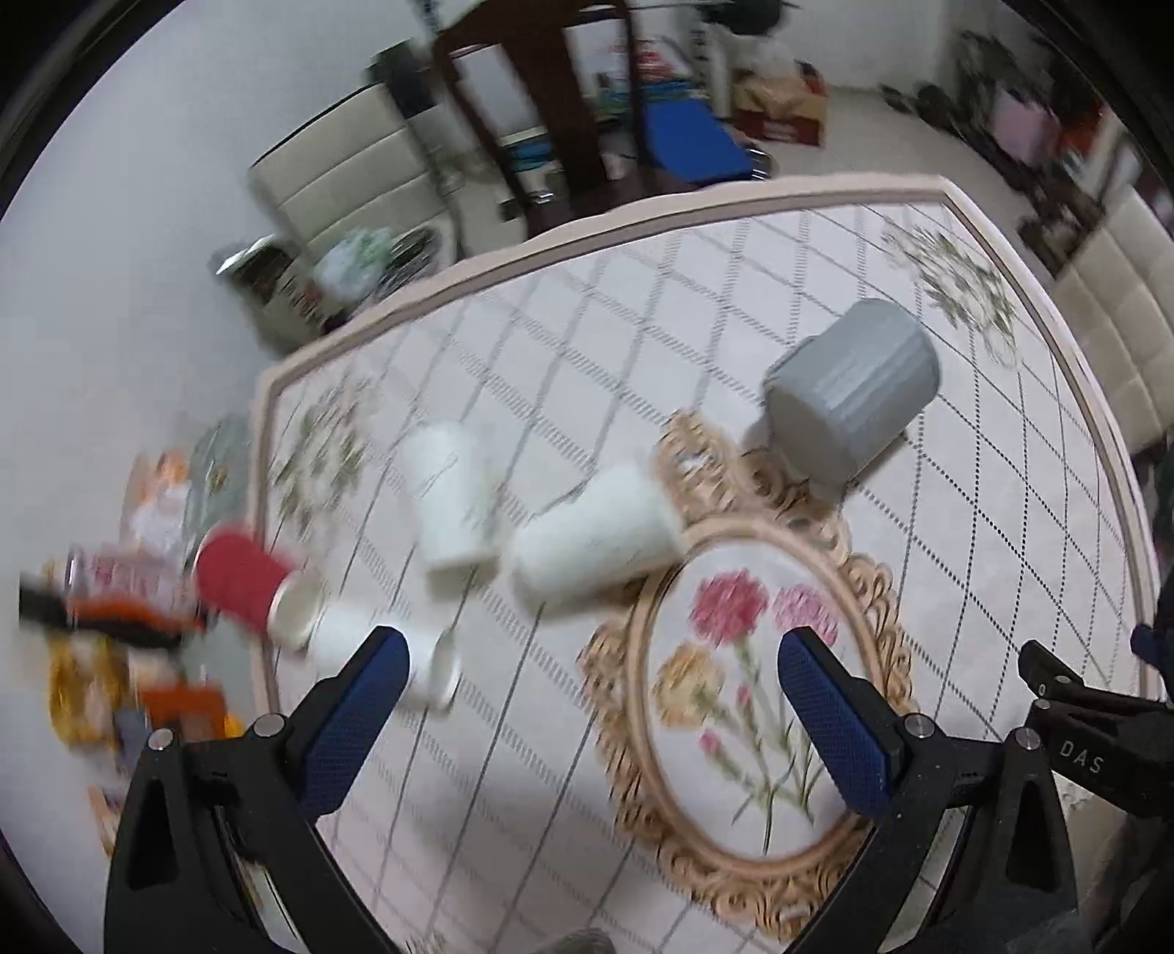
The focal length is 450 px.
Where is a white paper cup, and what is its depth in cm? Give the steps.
Pixel: (446, 468)
Edges: (439, 424), (466, 566)
Apparent span = √((466 - 439)² + (566 - 424)²) = 145 px
Real span ≈ 9.3 cm
Distance from the camera = focal length · real span / apparent span = 450 · 9.3 / 145 = 28.9 cm
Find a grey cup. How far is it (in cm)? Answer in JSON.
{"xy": [850, 389], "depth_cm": 22.0}
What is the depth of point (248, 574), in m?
0.287
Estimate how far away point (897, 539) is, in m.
0.260
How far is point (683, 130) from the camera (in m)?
1.117
